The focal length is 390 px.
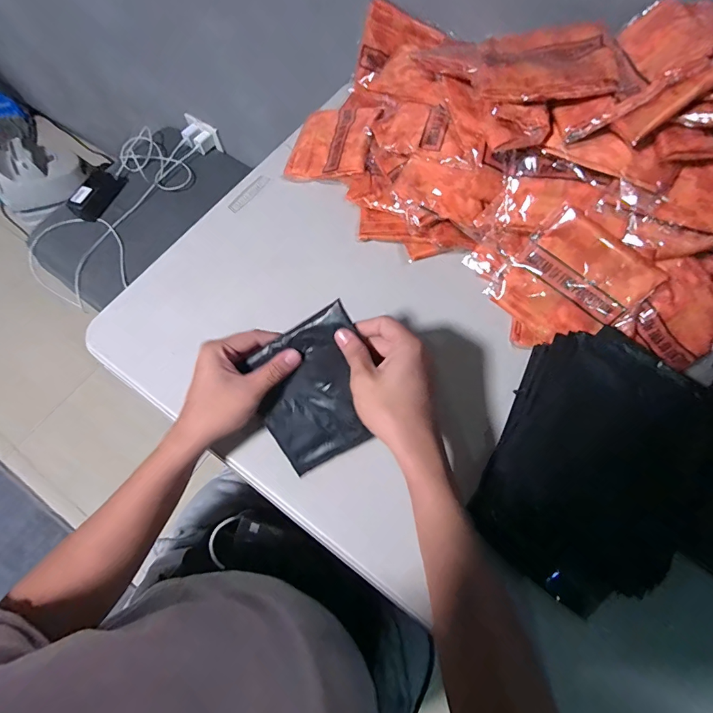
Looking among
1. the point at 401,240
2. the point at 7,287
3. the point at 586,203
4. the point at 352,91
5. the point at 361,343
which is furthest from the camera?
the point at 7,287

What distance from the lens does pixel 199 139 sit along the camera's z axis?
1.078 meters

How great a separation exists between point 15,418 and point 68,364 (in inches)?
11.54

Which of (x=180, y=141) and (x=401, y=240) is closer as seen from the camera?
(x=401, y=240)

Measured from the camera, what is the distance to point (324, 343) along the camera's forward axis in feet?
1.246

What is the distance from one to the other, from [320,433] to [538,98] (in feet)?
1.284

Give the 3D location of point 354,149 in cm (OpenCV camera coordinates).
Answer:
(-0.2, -28.2, 53.3)

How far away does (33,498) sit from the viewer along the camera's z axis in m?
1.151

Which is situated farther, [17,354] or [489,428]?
[17,354]

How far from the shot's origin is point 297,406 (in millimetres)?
392

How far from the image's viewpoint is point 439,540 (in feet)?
0.995

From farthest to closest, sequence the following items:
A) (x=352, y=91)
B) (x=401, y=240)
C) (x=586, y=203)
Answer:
(x=352, y=91)
(x=401, y=240)
(x=586, y=203)

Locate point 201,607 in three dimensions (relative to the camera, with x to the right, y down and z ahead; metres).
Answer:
(-0.134, 0.216, 0.337)

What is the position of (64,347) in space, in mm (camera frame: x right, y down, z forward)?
(-1326, -43, 1775)

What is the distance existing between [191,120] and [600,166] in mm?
1118

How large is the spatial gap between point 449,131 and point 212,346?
370mm

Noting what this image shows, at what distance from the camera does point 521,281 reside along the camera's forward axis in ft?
1.462

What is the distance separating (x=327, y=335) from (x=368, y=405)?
0.296 ft

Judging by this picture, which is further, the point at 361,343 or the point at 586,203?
the point at 586,203

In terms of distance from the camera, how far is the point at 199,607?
33.5cm

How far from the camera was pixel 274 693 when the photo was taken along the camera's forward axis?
288 mm

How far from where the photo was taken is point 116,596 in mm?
396

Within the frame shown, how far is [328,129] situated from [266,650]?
633 millimetres
